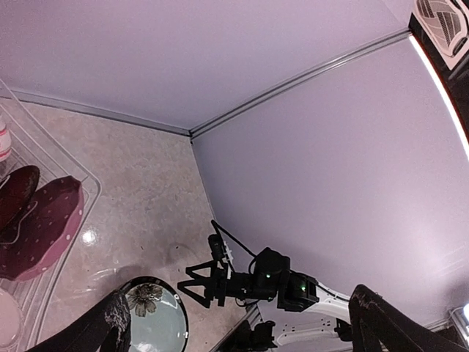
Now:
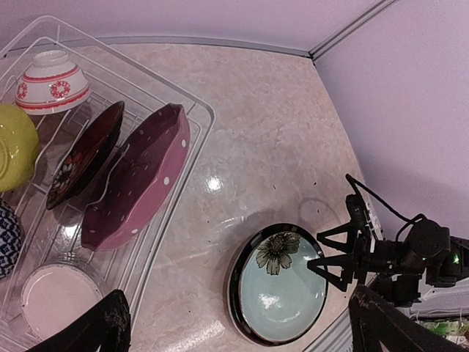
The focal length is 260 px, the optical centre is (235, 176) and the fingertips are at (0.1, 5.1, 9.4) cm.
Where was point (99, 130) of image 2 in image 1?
[17, 188]
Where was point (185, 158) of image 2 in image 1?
[80, 223]
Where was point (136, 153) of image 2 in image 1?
[40, 208]
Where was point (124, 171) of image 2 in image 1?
[28, 220]
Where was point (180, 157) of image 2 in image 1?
[77, 222]
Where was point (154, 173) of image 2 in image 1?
[59, 230]
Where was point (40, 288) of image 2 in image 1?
out of view
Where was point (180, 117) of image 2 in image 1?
[79, 192]
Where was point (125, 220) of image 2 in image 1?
[38, 260]
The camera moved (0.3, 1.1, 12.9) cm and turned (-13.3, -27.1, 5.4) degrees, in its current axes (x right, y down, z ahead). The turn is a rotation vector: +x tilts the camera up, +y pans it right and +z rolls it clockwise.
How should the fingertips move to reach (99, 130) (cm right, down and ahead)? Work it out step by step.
Match in image 1: (17, 188)
Lens distortion: too large to triangulate
Depth by eye: about 22.7 cm
Right of the camera: about -13.3 cm
Down from the camera: about -4.4 cm
From the fingertips = (right, down, depth) - fingertips = (-13.3, -4.4, 22.7) - (0.1, 5.1, 9.4) = (-13.4, -9.5, 13.3) cm
Between the fingers? no
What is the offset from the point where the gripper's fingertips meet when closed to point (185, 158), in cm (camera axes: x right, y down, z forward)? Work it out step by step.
Match in image 1: (80, 223)
Lens distortion: too large to triangulate
Depth by eye: about 23.4 cm
Right of the camera = (x - centre x) * depth / focal length = (185 - 235) * 23.4 / 260 = -4.5 cm
Down from the camera = (y - centre y) * depth / focal length = (158 - 176) * 23.4 / 260 = -1.6 cm
From the fingertips = (right, down, depth) - fingertips = (-4.5, -1.6, 23.4) - (0.1, 5.1, 9.4) = (-4.6, -6.7, 14.0) cm
Between the fingers? no
